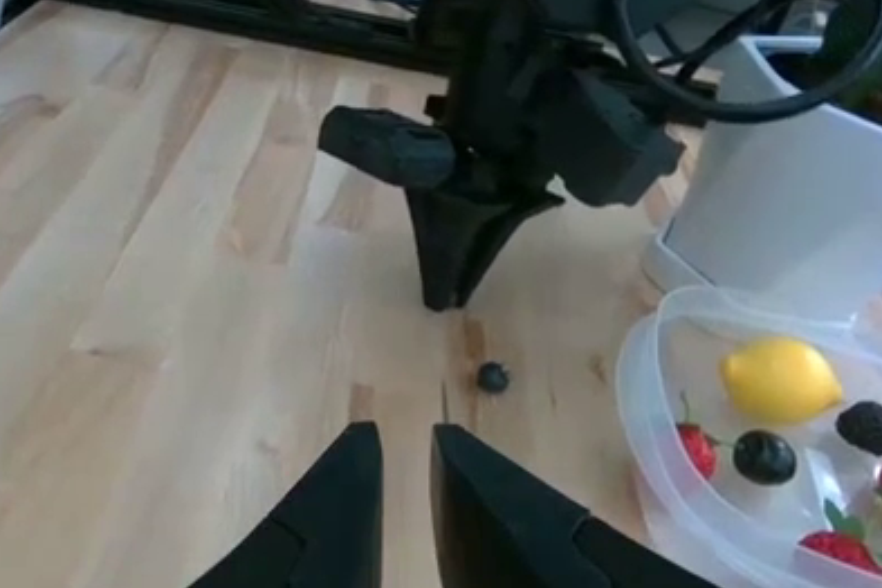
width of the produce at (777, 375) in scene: 4.8 centimeters
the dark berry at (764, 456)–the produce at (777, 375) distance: 5.4 centimeters
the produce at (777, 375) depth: 35.4 centimeters
